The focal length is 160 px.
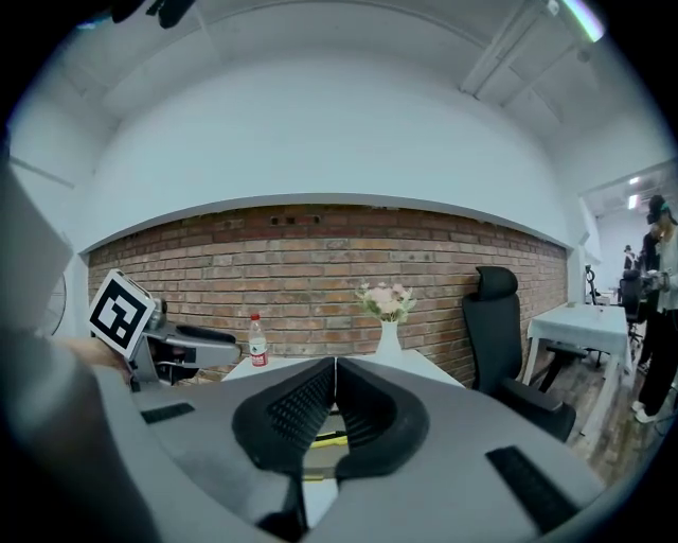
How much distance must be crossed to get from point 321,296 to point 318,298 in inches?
0.64

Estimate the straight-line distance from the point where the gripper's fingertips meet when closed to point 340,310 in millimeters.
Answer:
578

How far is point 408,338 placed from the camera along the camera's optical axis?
695 millimetres

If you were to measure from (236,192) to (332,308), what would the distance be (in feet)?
2.02

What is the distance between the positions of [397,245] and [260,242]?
621 millimetres

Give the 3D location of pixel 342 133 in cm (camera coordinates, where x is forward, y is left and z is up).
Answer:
(56.8, -1.2, 63.3)

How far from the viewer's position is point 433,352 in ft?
2.31

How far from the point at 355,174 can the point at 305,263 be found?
1.365 feet

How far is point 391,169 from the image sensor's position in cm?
57.7

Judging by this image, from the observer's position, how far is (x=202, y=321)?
0.63 metres

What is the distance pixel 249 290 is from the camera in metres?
0.65

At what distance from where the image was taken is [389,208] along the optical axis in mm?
707

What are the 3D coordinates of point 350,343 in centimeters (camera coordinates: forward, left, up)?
(67.5, -4.5, -29.1)

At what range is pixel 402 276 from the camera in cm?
70.2

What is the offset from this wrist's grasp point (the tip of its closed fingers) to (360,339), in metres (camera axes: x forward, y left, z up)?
(0.572, -0.099, -0.225)

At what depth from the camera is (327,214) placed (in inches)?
27.06

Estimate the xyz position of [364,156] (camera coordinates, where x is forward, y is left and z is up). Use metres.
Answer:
(0.571, -0.104, 0.499)

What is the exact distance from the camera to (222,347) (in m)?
0.17

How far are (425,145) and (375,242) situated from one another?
0.56 m

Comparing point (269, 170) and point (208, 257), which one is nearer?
point (269, 170)

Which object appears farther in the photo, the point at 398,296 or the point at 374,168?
the point at 374,168

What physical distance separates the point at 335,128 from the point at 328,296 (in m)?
0.75

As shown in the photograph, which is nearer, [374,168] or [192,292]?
[374,168]

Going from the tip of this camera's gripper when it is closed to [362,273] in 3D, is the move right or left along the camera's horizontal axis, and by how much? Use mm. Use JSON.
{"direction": "right", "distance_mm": 106}

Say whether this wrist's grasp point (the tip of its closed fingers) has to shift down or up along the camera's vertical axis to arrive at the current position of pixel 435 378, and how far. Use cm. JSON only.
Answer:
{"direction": "down", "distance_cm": 28.6}
